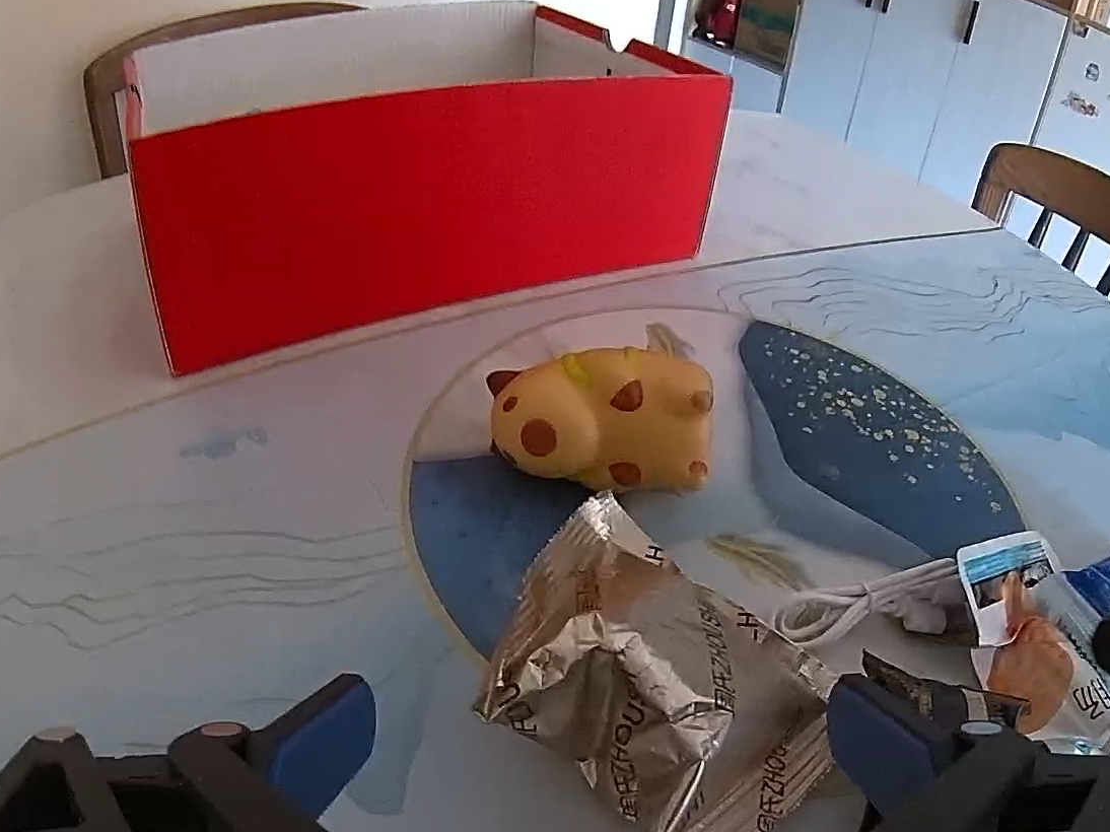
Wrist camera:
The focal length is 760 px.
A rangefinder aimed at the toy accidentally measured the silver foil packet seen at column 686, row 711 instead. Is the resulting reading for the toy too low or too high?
Too low
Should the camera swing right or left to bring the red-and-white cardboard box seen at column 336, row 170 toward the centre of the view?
Left
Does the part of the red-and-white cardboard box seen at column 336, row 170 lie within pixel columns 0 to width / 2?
Yes
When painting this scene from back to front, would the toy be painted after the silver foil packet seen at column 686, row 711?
No
